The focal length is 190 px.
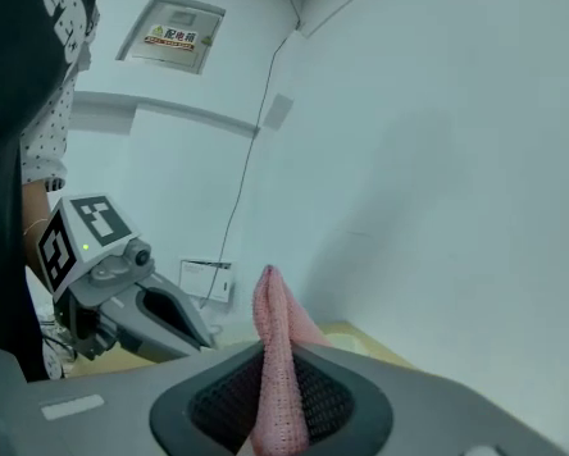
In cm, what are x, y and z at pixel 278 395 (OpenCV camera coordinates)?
(-0.2, 7.3, 6.7)

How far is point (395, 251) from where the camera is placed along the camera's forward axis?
43.1cm

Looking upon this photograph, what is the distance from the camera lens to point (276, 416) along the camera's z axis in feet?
0.198

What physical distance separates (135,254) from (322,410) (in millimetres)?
190

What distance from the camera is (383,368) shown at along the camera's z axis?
59 millimetres

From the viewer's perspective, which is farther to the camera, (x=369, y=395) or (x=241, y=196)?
(x=241, y=196)

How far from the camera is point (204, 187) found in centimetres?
98.6

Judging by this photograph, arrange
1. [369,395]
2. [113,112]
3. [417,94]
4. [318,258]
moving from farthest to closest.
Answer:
[113,112] > [318,258] > [417,94] > [369,395]

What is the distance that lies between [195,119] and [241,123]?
0.249 metres

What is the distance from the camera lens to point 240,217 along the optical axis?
1.101 metres

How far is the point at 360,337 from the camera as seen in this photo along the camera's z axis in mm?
425

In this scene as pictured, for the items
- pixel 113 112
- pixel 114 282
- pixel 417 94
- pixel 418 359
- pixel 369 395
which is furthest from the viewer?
pixel 113 112

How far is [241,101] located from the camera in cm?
96.1

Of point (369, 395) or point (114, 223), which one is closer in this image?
point (369, 395)

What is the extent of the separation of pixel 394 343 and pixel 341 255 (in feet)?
0.935

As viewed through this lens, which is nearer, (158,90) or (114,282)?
(114,282)

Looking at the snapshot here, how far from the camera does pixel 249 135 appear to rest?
1.053 m

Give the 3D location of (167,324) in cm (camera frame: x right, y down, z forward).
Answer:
(-10.5, 8.5, 14.3)

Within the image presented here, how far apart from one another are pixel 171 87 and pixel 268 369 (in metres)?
1.197

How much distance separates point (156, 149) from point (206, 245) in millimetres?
578

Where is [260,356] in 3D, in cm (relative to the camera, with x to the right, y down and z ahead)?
(-1.1, 6.1, 8.0)

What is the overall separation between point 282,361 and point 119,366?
0.295m

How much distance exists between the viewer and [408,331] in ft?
1.180
